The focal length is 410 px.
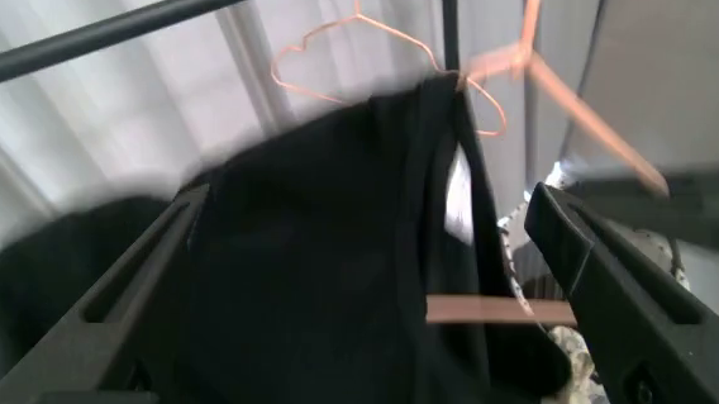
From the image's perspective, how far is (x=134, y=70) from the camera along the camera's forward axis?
0.845 metres

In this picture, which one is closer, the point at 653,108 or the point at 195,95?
the point at 195,95

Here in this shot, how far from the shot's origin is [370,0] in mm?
1014

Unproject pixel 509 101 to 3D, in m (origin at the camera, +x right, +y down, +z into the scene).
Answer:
(0.504, -0.337, 1.421)

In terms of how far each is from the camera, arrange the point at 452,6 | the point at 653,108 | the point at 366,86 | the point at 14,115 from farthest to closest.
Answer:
1. the point at 653,108
2. the point at 366,86
3. the point at 14,115
4. the point at 452,6

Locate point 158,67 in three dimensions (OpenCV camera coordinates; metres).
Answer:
(-0.430, -0.287, 0.863)

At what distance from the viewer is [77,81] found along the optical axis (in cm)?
80.9

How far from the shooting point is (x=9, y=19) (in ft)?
2.338

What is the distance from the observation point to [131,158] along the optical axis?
921mm

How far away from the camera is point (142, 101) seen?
2.871 ft

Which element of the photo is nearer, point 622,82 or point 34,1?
point 34,1

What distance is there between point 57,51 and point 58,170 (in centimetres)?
62.5

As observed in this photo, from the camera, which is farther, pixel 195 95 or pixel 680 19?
pixel 680 19

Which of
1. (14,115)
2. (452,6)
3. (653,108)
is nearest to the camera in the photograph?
(452,6)

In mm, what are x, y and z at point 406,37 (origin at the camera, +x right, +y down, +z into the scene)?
(124, -435, 1102)

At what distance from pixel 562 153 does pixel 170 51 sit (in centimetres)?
156.7

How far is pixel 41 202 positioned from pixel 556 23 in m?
1.543

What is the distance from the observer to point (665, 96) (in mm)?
1376

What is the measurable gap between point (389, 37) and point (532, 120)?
735 mm

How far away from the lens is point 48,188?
34.44 inches

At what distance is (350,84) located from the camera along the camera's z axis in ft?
3.577

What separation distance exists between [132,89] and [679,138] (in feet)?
5.280

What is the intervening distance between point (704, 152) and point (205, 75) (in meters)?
1.489
